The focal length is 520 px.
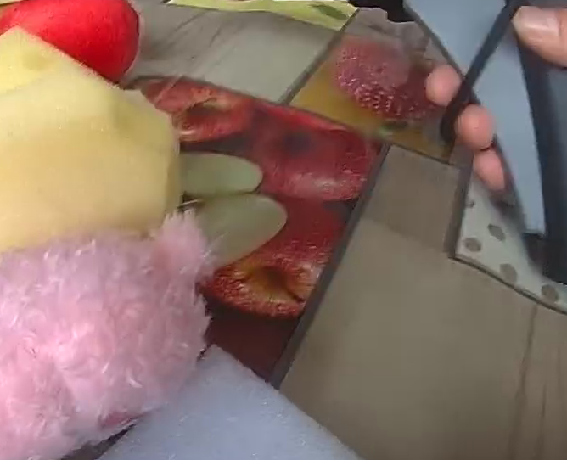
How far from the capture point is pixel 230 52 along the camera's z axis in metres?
0.270

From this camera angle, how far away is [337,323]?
0.148 m

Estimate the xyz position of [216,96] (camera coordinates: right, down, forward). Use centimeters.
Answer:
(-2.8, -6.1, 23.3)

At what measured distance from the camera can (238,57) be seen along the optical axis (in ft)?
0.868

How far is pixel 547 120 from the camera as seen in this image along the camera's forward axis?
157 mm

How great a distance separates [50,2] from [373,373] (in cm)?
18.7

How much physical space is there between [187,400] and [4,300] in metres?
0.045

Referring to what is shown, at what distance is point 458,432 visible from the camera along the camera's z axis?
0.127m

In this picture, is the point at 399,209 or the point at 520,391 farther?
the point at 399,209

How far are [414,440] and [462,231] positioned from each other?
0.087 m

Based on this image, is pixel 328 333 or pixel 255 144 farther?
pixel 255 144

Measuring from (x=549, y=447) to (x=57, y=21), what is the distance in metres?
0.226

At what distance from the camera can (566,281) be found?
0.525 feet

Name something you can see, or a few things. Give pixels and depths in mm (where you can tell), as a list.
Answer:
- fruit-print table (466,380): 140 mm
- yellow sponge (51,168)
- pink plush (42,363): 77 mm
- red apple plush (76,28): 191 mm

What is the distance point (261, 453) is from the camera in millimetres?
101

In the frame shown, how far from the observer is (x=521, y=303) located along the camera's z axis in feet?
0.541

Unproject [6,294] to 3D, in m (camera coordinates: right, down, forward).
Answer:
(-0.047, 0.010, 0.080)

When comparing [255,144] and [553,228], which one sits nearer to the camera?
[553,228]
